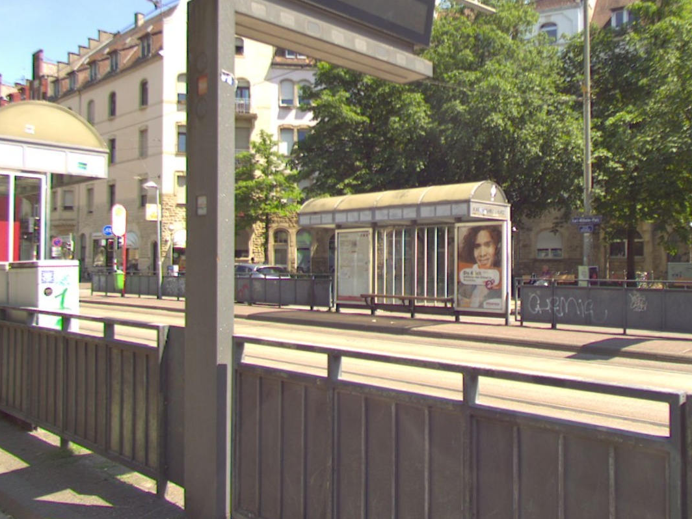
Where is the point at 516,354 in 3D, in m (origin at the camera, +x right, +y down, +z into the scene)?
(2.74, 1.49, 10.25)

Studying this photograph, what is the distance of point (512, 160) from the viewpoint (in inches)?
894

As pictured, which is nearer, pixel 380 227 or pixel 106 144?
pixel 106 144

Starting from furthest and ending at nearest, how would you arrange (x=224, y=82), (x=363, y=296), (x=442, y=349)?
(x=363, y=296)
(x=442, y=349)
(x=224, y=82)

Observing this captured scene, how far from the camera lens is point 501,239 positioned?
43.6 ft

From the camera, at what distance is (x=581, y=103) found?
25662 millimetres

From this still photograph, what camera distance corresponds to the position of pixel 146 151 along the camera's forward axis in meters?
46.4

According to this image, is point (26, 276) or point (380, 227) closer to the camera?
point (26, 276)

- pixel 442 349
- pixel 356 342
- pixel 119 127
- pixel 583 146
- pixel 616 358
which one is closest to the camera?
pixel 616 358

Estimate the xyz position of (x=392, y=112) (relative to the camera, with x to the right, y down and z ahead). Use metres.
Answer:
(2.19, -6.64, 29.96)

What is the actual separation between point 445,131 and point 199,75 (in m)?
22.1

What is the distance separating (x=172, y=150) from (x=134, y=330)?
106 feet

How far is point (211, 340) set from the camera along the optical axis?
12563 mm

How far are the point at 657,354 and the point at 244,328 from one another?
29.4 ft

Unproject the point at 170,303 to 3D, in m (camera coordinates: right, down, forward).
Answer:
(-6.01, 1.45, 22.95)

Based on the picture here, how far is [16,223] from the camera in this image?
278 inches

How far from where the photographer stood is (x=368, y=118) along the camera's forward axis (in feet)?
100

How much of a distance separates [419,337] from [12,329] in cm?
810

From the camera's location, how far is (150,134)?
151ft

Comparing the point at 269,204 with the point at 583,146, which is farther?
the point at 269,204

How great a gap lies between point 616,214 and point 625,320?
47.6 feet

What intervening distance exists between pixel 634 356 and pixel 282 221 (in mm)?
37875

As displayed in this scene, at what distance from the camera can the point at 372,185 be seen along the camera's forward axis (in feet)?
93.3
